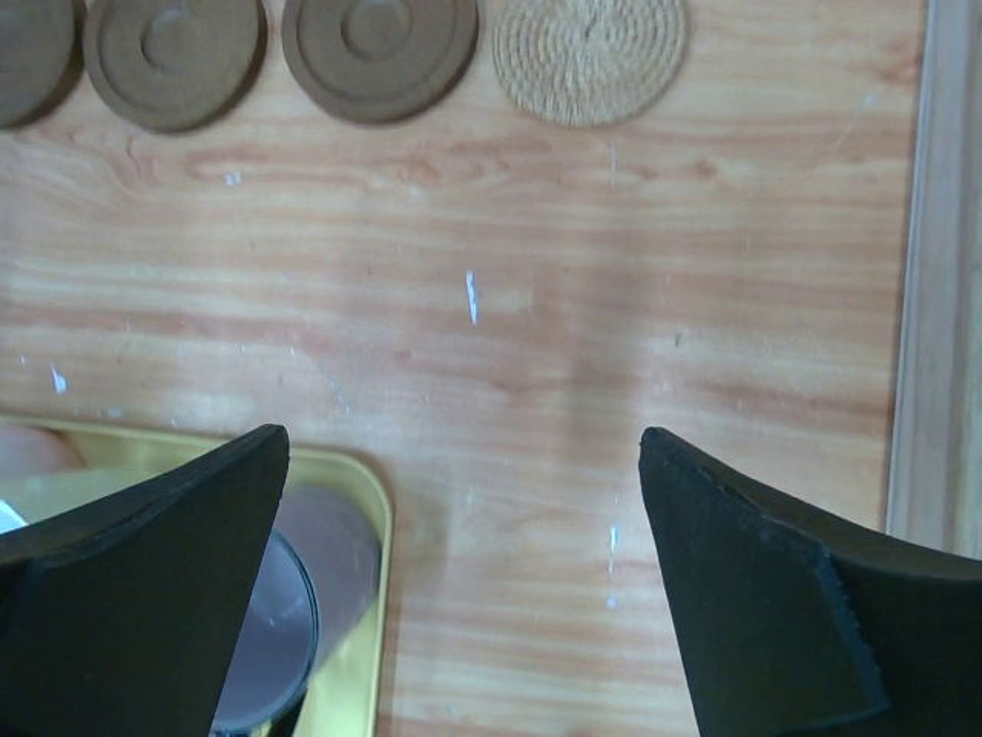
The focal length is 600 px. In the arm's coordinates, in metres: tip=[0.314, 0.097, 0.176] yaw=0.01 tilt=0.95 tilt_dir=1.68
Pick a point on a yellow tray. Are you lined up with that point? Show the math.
Yellow tray: pixel (125, 456)
Spot straight below the gripper: (518, 425)
Offset right in the image ≈ -0.226 m
Offset up in the image ≈ -0.020 m
Image right, in the arm's axes = (cos(yaw), sin(yaw)) = (cos(0.01), sin(0.01)) = (1.000, 0.010)
Image up, in the arm's axes = (-sin(yaw), cos(yaw)) = (-0.010, 1.000)
Move = offset right × image right + offset up × image up = -0.226 × (1.000, 0.010) + (-0.020) × (-0.010, 1.000) = (-0.226, -0.022) m
Target = tip + move = (0.314, 0.097) + (-0.226, -0.022) = (0.088, 0.075) m
Distance to move = √((-0.226)² + (-0.022)²) = 0.227 m
Lined up (within 0.02 m)? 0.227 ≥ 0.02, so no
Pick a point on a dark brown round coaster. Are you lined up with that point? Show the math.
Dark brown round coaster: pixel (373, 60)
Spot straight below the gripper: (518, 425)
Offset right in the image ≈ -0.077 m
Offset up in the image ≈ 0.196 m
Image right, in the arm's axes = (cos(yaw), sin(yaw)) = (cos(0.01), sin(0.01)) = (1.000, 0.010)
Image up, in the arm's axes = (-sin(yaw), cos(yaw)) = (-0.010, 1.000)
Move = offset right × image right + offset up × image up = -0.077 × (1.000, 0.010) + 0.196 × (-0.010, 1.000) = (-0.079, 0.195) m
Target = tip + move = (0.314, 0.097) + (-0.079, 0.195) = (0.235, 0.292) m
Distance to move = √((-0.079)² + 0.195²) = 0.210 m
Lined up (within 0.02 m)? 0.210 ≥ 0.02, so no
